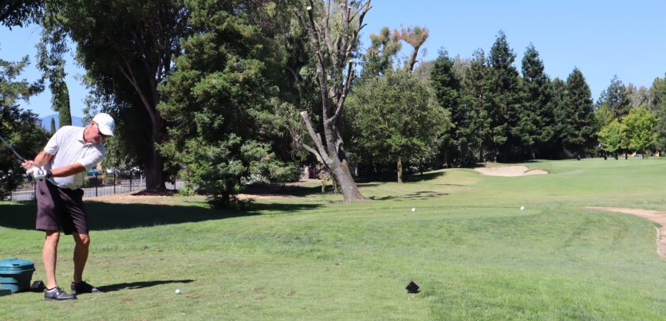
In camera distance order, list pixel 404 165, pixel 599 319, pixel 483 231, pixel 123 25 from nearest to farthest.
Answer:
pixel 599 319, pixel 483 231, pixel 123 25, pixel 404 165

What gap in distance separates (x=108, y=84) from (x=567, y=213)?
34830mm

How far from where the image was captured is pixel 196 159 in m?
34.9

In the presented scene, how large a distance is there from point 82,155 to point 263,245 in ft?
31.8

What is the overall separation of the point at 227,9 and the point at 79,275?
31057 millimetres

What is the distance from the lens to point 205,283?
9661 millimetres

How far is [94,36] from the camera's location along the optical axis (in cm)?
3911

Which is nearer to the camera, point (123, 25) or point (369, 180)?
point (123, 25)

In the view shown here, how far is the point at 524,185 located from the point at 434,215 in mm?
33068

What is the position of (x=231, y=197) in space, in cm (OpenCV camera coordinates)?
(-582, 211, 3910)

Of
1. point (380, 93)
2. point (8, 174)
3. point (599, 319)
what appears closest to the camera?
point (599, 319)

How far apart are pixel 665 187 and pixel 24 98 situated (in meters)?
43.3

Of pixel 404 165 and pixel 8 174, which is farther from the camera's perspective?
pixel 404 165

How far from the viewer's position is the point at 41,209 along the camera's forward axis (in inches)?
320

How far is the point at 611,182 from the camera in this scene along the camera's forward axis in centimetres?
5686

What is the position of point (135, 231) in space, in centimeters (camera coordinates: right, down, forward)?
(-670, 240, 2294)

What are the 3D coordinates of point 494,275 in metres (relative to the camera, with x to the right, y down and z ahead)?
(2.69, 1.93, 11.53)

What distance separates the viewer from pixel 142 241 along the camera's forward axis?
18992 mm

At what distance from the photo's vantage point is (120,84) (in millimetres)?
49037

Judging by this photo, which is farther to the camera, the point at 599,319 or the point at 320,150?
the point at 320,150

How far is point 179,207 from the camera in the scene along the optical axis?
3697cm

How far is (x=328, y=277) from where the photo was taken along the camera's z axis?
10452mm

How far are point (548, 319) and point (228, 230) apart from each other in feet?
48.3
